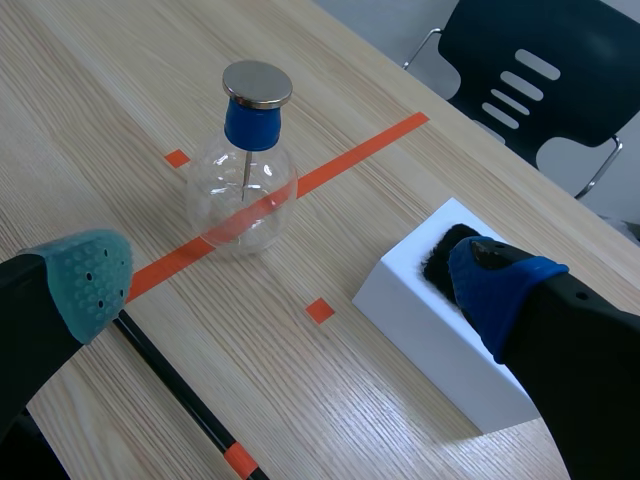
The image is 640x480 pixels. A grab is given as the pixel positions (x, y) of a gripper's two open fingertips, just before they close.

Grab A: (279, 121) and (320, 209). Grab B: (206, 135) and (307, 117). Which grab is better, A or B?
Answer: B

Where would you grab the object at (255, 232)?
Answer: [[211, 133], [302, 122]]

